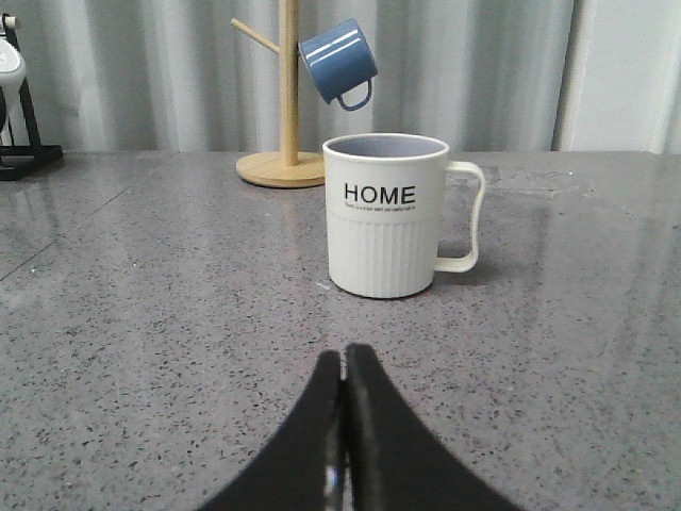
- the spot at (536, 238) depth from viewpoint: 453 millimeters
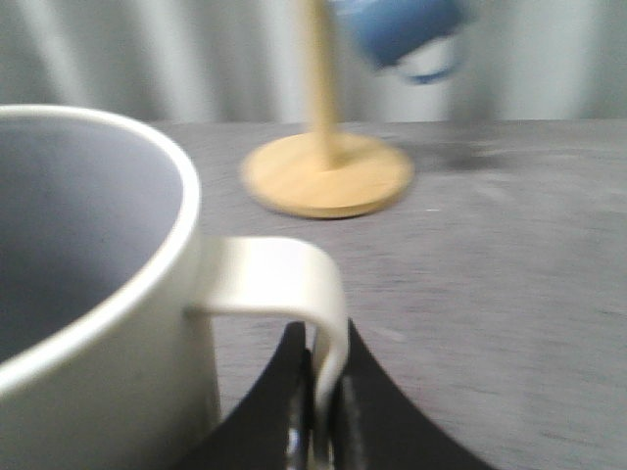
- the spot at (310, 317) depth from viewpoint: 77 millimeters
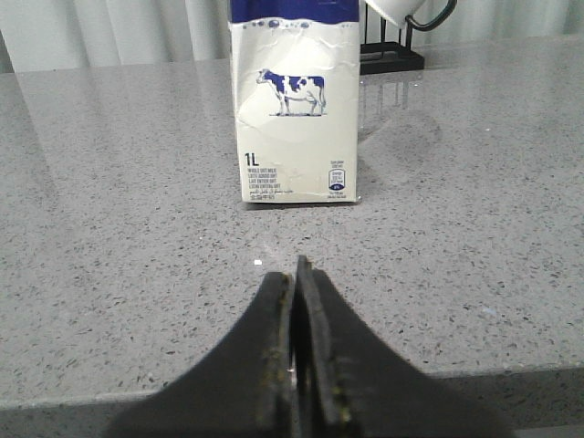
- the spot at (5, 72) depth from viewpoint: 750 millimeters
